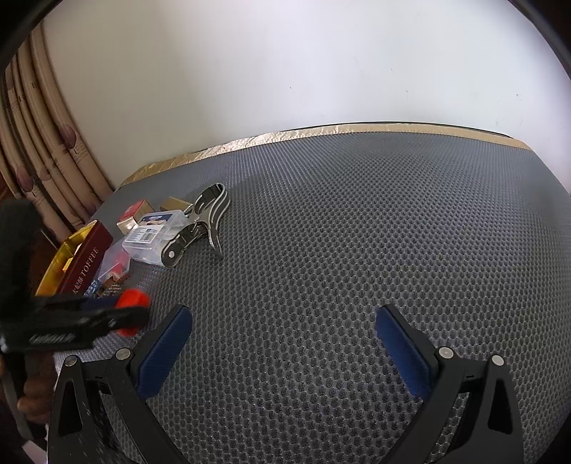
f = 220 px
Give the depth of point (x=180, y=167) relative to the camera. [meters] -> Approximately 0.472 m.
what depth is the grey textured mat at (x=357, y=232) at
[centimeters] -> Approximately 18.9 cm.
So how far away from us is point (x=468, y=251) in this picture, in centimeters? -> Approximately 13.6 cm.
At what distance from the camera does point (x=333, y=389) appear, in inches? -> Approximately 4.2 in.
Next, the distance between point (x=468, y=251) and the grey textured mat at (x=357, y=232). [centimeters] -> Approximately 10.5 cm.
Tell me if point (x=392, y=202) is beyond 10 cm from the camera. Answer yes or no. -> Yes.
